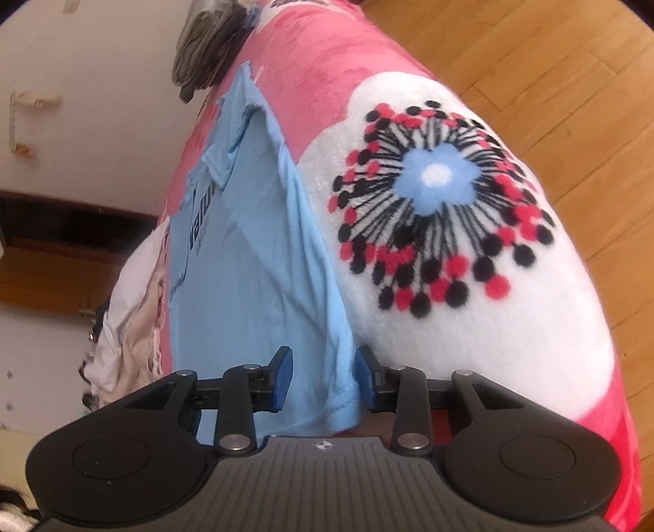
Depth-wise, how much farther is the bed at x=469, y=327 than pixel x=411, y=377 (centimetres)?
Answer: Looks like 2.4cm.
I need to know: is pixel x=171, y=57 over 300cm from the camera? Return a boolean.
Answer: false
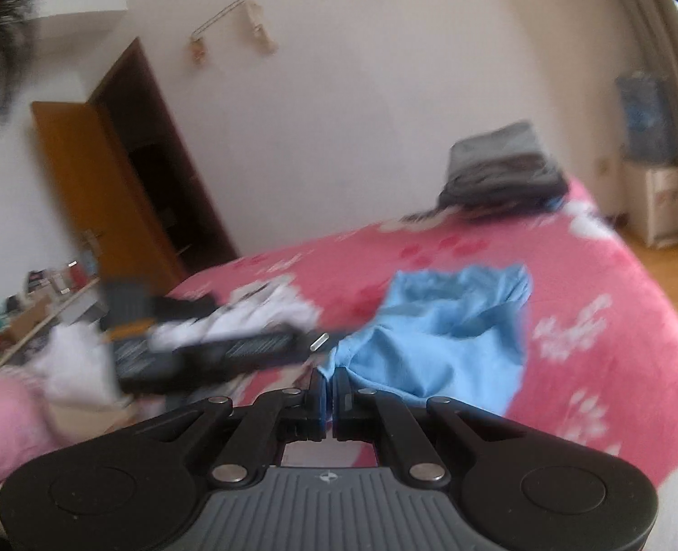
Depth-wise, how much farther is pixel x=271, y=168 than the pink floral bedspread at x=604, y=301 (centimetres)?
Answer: Looks like 148.4cm.
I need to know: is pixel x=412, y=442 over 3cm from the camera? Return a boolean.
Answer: true
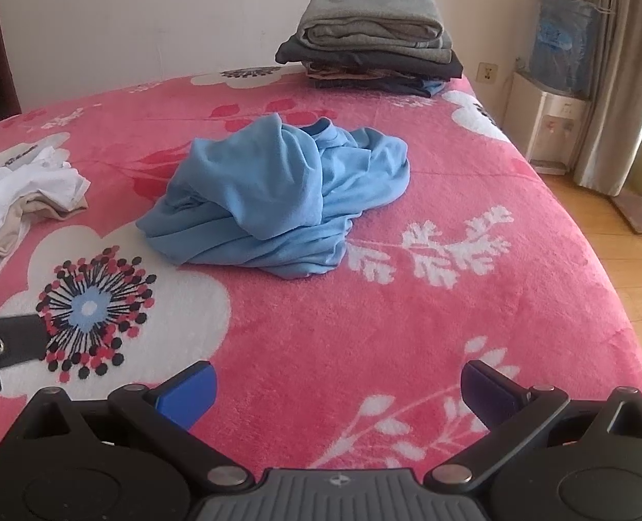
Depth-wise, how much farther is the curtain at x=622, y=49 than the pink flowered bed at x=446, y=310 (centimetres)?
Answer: Looks like 64.0cm.
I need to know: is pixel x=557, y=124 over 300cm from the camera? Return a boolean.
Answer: false
